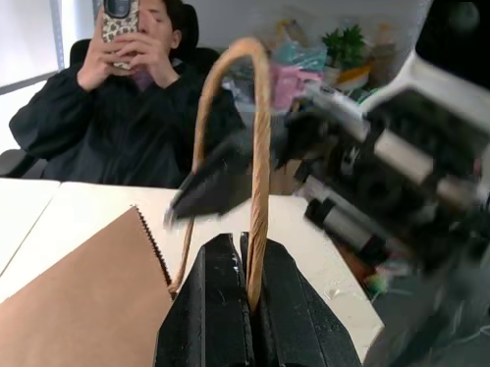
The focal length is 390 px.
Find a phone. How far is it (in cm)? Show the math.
Location: (124, 18)
Opposite edges: (104, 13), (137, 15)
Apparent size = sqrt((137 - 104)^2 + (15 - 13)^2) = 33 px
Real size ≈ 7.2 cm
Depth = focal length * real size / apparent size = 390 * 7.2 / 33 = 85.1 cm
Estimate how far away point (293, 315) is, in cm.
6.5
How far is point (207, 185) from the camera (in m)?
0.140
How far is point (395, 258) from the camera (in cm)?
13.4
